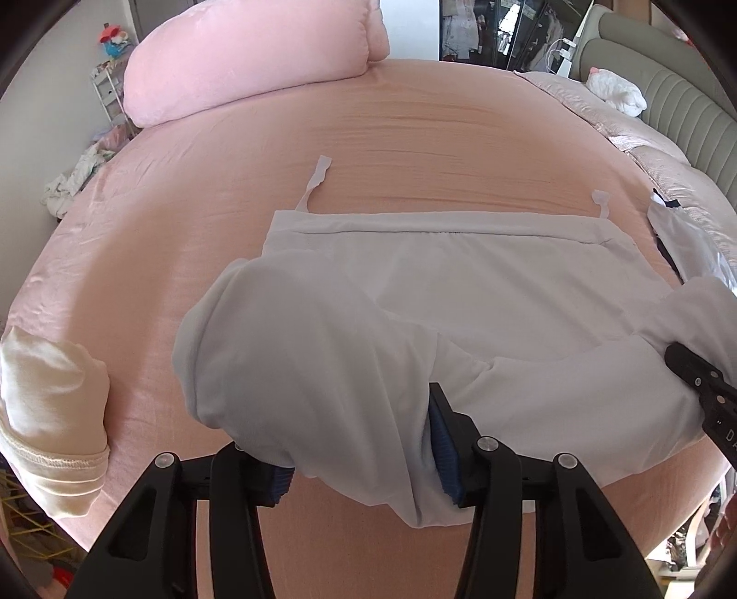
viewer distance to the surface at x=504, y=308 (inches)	6.9
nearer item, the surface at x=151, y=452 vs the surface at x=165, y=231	surface at x=151, y=452
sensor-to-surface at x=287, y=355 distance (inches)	2.9
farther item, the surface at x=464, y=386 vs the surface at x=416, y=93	surface at x=416, y=93
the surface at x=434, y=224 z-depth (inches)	8.5
